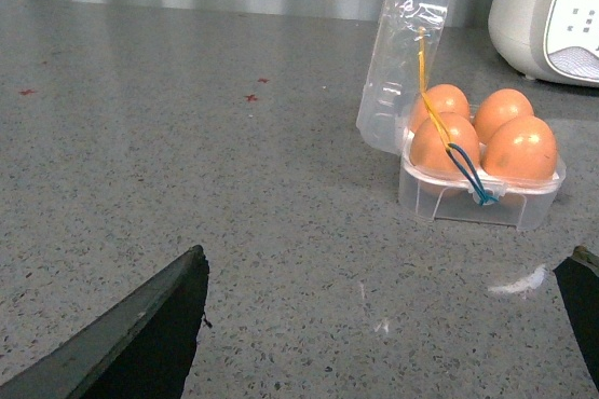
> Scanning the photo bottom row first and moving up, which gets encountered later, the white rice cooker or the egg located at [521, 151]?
The white rice cooker
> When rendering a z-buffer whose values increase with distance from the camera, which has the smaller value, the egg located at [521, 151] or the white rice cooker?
The egg
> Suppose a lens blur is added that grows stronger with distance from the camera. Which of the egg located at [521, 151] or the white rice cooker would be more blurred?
The white rice cooker
